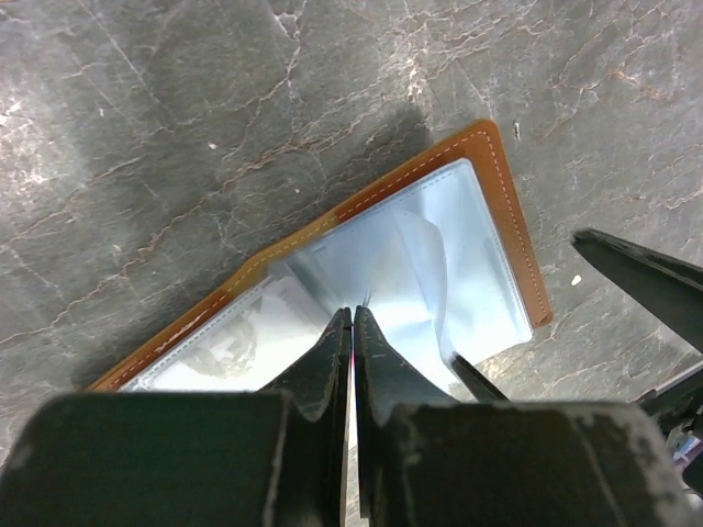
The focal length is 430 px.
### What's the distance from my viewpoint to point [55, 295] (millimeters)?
Roughly 118 millimeters from the viewpoint.

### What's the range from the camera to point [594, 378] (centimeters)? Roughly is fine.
Approximately 29 centimeters.

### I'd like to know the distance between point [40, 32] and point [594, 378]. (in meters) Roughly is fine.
Close to 0.33 meters.

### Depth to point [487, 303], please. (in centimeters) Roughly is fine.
It's about 17 centimeters away.

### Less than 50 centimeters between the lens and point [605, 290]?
Yep.

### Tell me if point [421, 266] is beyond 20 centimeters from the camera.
Nope.

